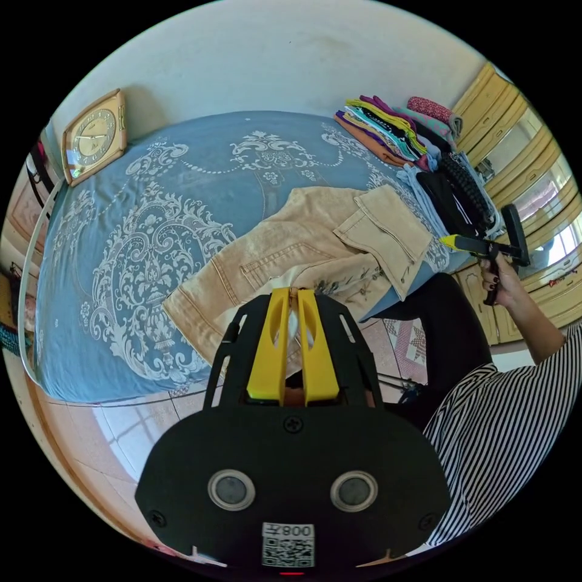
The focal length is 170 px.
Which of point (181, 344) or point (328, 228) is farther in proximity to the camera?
point (328, 228)

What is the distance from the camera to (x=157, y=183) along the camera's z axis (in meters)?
0.39

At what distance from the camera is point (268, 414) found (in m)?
0.05

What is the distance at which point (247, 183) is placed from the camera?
0.45 m

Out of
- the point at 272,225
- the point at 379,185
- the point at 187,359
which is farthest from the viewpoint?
the point at 379,185

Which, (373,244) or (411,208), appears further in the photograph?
(411,208)

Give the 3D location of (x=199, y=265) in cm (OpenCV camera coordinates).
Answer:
(-21.8, -7.3, 35.6)

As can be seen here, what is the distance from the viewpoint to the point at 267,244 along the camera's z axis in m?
0.37

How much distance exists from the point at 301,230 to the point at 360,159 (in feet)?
2.10

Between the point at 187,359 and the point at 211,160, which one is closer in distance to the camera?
the point at 187,359

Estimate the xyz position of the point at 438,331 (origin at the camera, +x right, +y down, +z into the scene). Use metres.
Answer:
(0.481, 0.116, 0.437)

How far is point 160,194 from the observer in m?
0.38

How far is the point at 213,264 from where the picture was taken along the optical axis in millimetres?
325

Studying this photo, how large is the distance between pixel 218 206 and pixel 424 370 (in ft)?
6.05

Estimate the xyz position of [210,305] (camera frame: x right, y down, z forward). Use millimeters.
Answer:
(-160, 17, 304)

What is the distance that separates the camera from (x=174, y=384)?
29.4 cm

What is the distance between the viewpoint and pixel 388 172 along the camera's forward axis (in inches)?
26.11

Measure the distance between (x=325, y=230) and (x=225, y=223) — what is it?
0.26m

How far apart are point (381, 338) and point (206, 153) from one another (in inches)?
57.90

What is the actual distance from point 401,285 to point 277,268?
0.37 m

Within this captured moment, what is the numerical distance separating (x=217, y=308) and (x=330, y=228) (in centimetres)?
34.4

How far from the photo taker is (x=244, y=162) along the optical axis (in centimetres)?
47.7

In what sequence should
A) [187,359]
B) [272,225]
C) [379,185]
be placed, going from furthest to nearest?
[379,185]
[272,225]
[187,359]
